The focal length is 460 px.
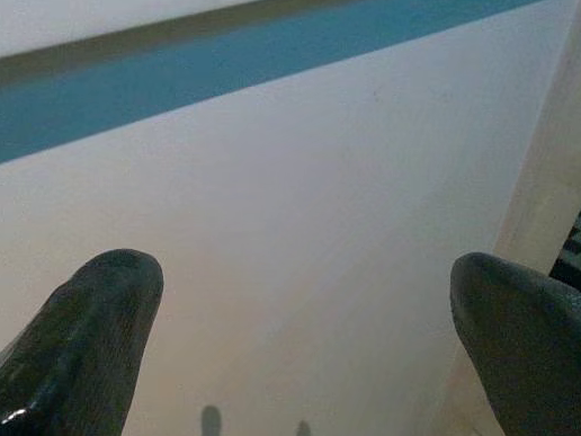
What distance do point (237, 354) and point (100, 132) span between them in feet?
0.660

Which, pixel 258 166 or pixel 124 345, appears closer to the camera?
pixel 124 345

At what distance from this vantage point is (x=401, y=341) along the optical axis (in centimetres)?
45.7

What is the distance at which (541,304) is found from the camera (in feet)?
0.253

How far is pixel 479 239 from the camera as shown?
1.355 feet

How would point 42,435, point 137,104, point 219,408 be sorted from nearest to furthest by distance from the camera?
1. point 42,435
2. point 137,104
3. point 219,408

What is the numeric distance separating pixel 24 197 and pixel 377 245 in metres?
0.236

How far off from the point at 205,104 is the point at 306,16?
0.197 ft

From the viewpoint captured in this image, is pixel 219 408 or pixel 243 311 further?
pixel 219 408

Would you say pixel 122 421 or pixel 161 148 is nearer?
pixel 122 421

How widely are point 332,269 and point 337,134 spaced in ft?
0.363

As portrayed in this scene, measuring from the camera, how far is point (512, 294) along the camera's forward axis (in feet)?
0.272

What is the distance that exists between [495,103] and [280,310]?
20.4cm

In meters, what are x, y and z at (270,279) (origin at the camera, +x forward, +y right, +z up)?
(0.306, -0.013, -0.042)

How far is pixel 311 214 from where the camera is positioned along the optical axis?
0.290m

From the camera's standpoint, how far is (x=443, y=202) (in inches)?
13.88

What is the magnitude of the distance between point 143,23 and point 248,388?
29.6 centimetres

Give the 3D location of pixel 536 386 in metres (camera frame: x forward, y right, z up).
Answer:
(0.076, 0.040, -0.028)

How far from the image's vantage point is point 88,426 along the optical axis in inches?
2.56

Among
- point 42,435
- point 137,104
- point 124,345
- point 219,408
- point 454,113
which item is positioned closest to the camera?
point 42,435

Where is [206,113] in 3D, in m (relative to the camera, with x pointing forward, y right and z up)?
(0.214, -0.039, 0.049)

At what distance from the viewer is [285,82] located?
0.225m

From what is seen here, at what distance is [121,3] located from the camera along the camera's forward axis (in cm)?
15.3
